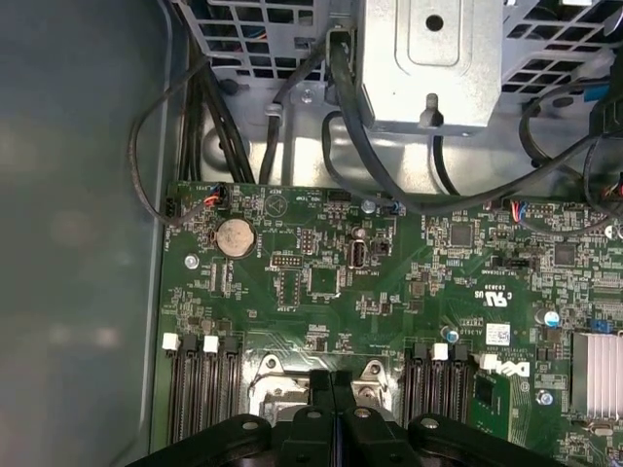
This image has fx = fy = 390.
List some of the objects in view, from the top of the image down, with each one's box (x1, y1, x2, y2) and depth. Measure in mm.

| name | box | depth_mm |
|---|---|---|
| black cable | [259, 40, 326, 184] | 184 |
| black cable | [330, 44, 595, 215] | 147 |
| black cable | [204, 66, 255, 184] | 218 |
| black cable | [519, 80, 609, 182] | 201 |
| black cable | [321, 111, 395, 206] | 213 |
| black cable | [432, 135, 459, 196] | 219 |
| black cable | [583, 138, 622, 218] | 204 |
| green circuit board | [152, 185, 623, 466] | 210 |
| black cable | [519, 217, 611, 237] | 211 |
| silver metal heatsink | [571, 333, 623, 419] | 199 |
| black memory slot | [167, 352, 181, 445] | 204 |
| black memory slot | [225, 354, 240, 418] | 205 |
| black memory slot | [205, 354, 220, 427] | 204 |
| black memory slot | [189, 354, 202, 436] | 203 |
| black memory slot | [428, 361, 449, 414] | 203 |
| black memory slot | [445, 362, 466, 421] | 202 |

